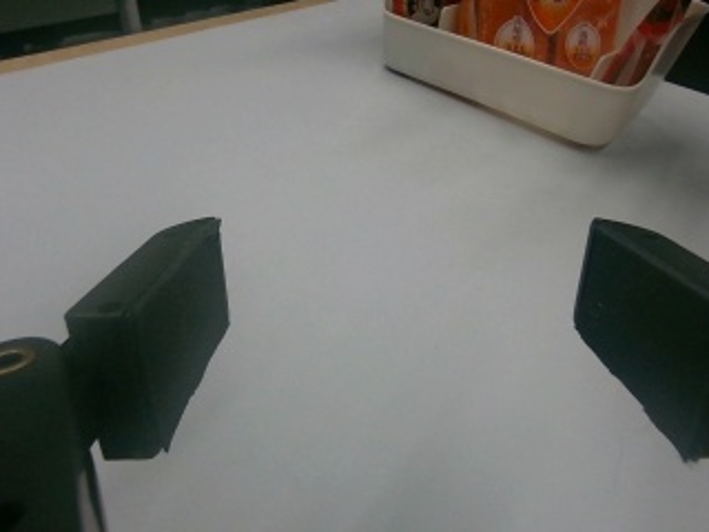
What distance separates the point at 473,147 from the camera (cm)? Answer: 35.0 cm.
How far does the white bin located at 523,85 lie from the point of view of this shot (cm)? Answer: 35.8 cm.
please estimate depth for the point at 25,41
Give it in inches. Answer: 70.5 in.
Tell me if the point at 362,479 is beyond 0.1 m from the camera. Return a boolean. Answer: True
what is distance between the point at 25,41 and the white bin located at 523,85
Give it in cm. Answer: 207.2 cm.
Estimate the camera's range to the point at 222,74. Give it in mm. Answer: 401 mm.
